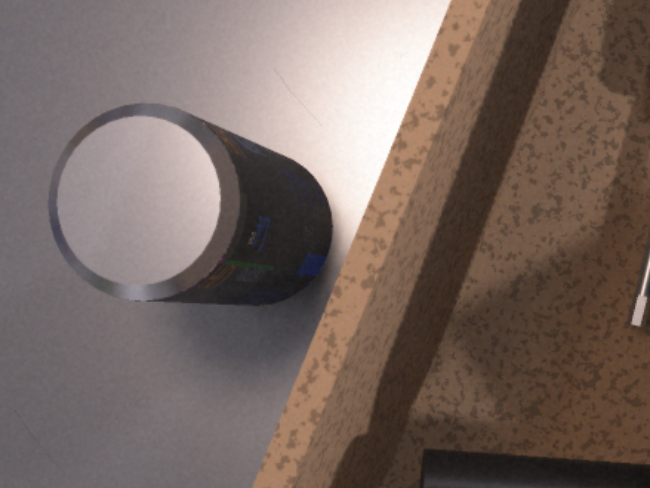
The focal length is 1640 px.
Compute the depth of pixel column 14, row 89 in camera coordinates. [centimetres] 58.8
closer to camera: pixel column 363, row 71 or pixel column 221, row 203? pixel column 221, row 203
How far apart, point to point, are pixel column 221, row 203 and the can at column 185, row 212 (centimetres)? 1.0
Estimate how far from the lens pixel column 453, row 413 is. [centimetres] 54.8
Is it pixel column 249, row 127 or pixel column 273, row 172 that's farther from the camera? pixel column 249, row 127
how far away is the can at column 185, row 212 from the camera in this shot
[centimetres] 43.4
